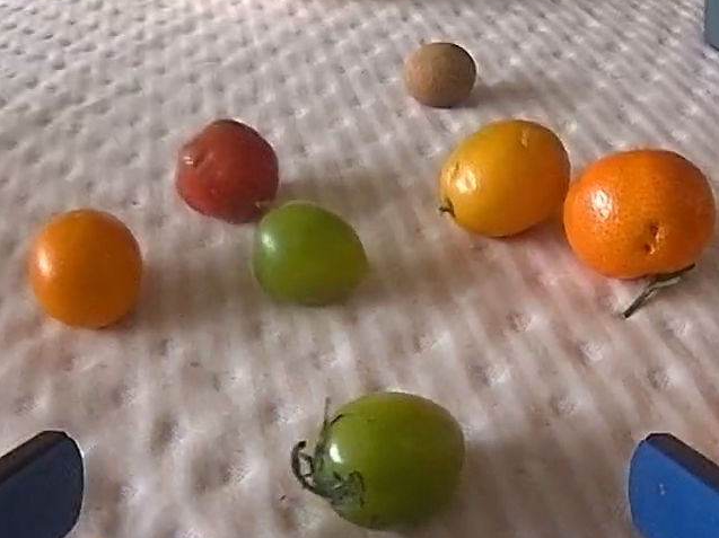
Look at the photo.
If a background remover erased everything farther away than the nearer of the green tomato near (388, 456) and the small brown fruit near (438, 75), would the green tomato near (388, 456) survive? Yes
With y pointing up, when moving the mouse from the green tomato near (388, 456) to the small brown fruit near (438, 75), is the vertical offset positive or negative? Positive
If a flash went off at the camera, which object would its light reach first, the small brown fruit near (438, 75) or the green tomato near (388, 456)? The green tomato
